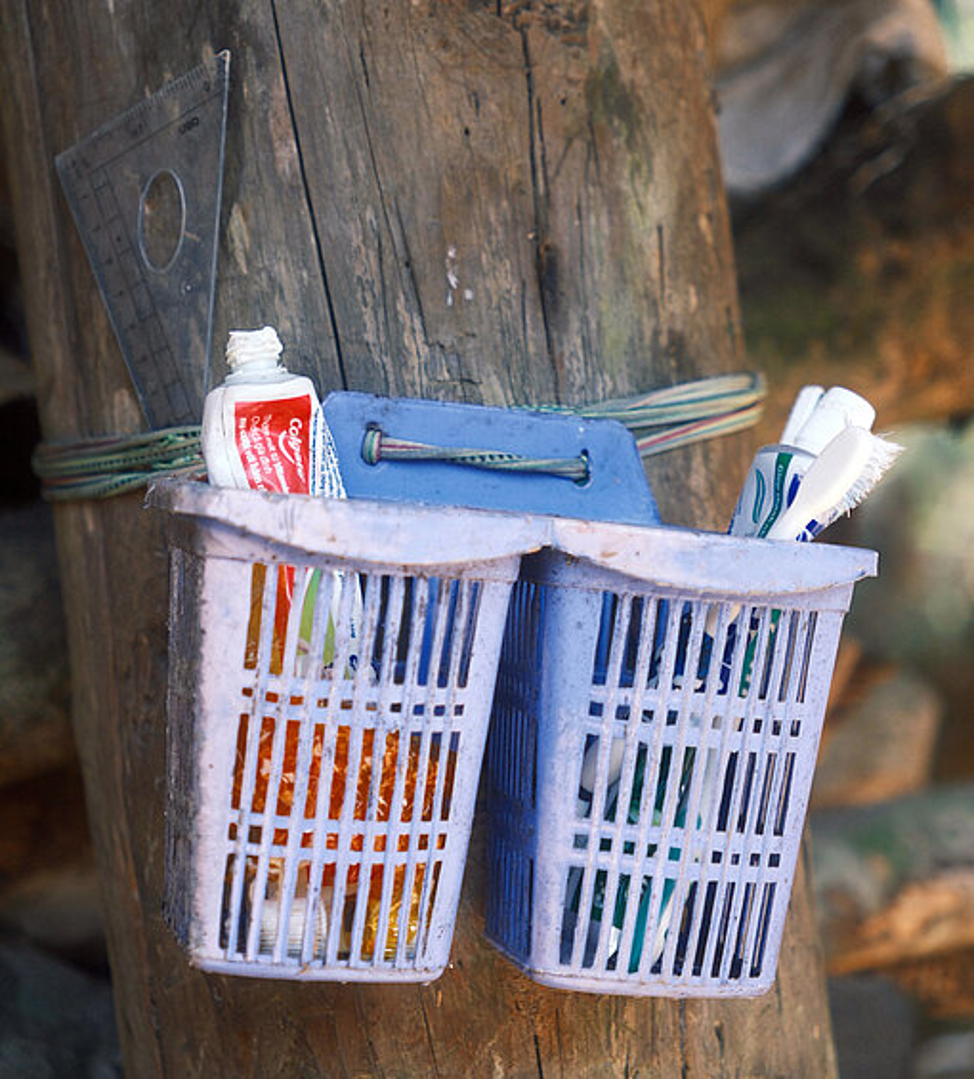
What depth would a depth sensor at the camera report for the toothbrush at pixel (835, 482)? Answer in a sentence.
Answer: The distance from the camera to the toothbrush at pixel (835, 482) is 0.559 metres.
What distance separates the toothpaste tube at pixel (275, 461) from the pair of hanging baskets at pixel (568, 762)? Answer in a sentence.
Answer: The estimated distance from the pair of hanging baskets at pixel (568, 762) to the toothpaste tube at pixel (275, 461) is 0.137 metres.
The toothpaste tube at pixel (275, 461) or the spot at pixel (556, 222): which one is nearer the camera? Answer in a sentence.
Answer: Of the toothpaste tube at pixel (275, 461) and the spot at pixel (556, 222), the shallower in depth is the toothpaste tube at pixel (275, 461).
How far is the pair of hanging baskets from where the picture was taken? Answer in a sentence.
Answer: Measured from the camera, the pair of hanging baskets is 0.554 metres away.
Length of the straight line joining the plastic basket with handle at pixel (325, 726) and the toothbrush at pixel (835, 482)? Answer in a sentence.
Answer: The distance from the plastic basket with handle at pixel (325, 726) to the toothbrush at pixel (835, 482) is 0.185 metres.
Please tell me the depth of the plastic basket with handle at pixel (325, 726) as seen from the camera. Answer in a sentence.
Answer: The z-distance from the camera to the plastic basket with handle at pixel (325, 726) is 0.523 metres.
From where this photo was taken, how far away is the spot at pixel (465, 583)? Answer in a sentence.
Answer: From where the picture was taken, the spot at pixel (465, 583) is about 0.534 metres away.
